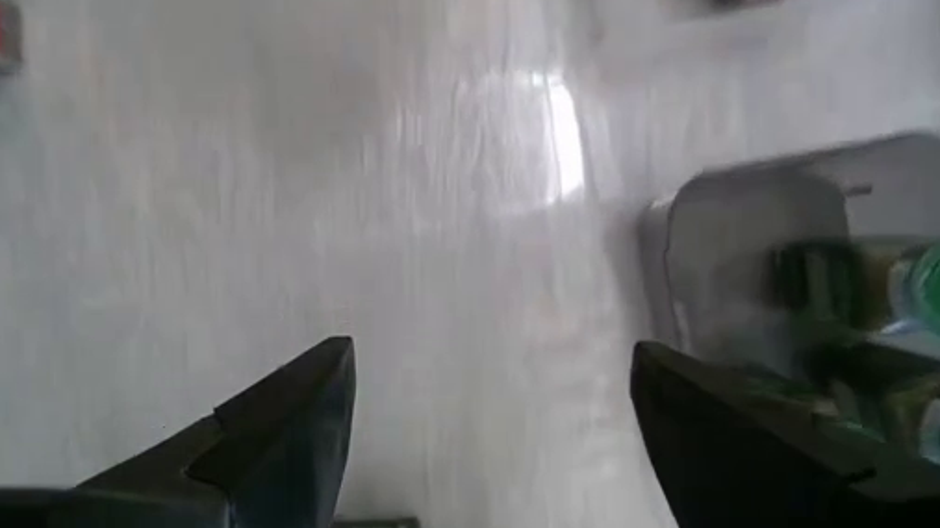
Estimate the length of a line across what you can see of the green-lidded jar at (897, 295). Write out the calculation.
Real size ≈ 4.1 cm
Edge pixels: (897, 333), (899, 242)
Size in pixels = sqrt((899 - 897)^2 + (333 - 242)^2) = 91 px
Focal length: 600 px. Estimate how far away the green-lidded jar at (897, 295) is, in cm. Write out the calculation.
Depth = focal length * real size / size in pixels = 600 * 4.1 / 91 = 27.0 cm
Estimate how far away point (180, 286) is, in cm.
37.9
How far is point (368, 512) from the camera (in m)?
0.37
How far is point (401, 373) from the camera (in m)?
0.37
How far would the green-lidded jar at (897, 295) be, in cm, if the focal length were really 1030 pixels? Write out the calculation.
Depth = focal length * real size / size in pixels = 1030 * 4.1 / 91 = 46.4 cm
